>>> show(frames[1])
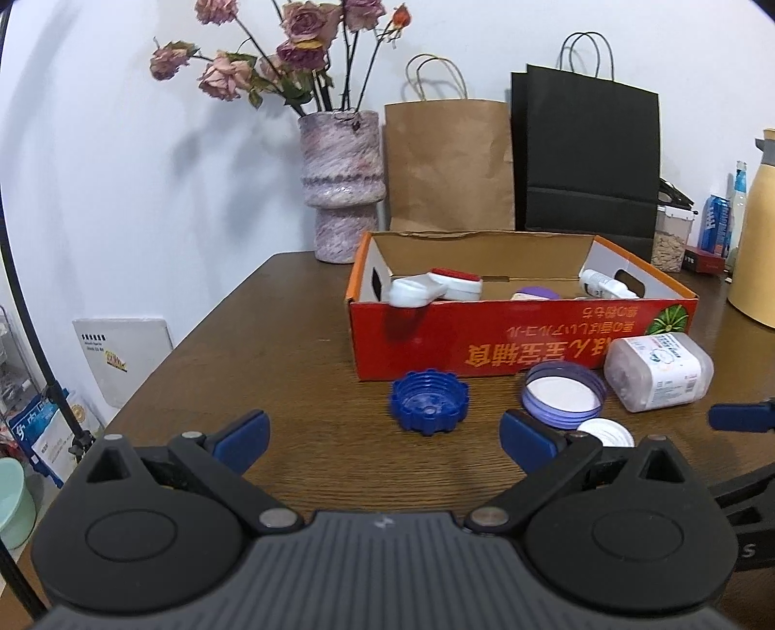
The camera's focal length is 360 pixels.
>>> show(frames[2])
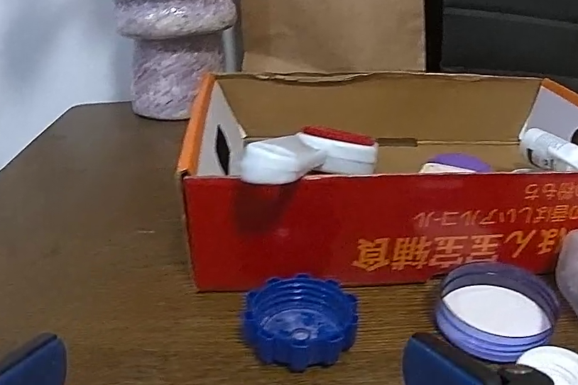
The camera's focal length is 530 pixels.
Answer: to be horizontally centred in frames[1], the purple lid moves left.
